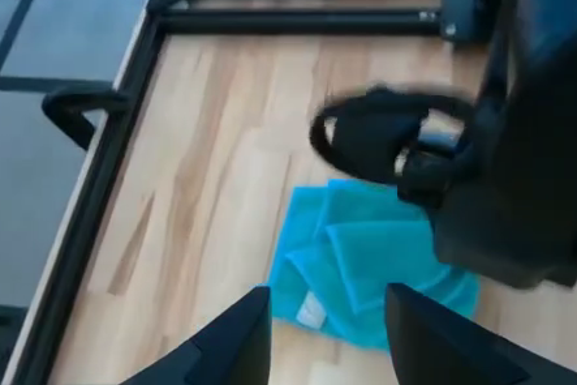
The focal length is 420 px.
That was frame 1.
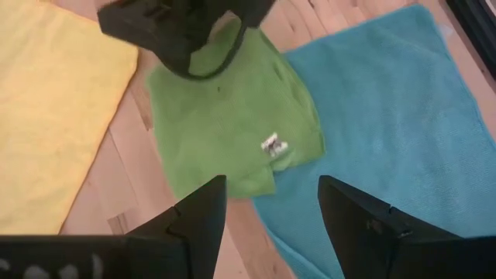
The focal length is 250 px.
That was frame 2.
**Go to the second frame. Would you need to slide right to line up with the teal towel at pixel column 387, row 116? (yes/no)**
yes

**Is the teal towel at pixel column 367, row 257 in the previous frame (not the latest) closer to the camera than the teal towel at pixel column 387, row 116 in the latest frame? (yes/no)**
no

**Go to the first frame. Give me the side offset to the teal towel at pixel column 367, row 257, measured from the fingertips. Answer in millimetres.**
right: 54

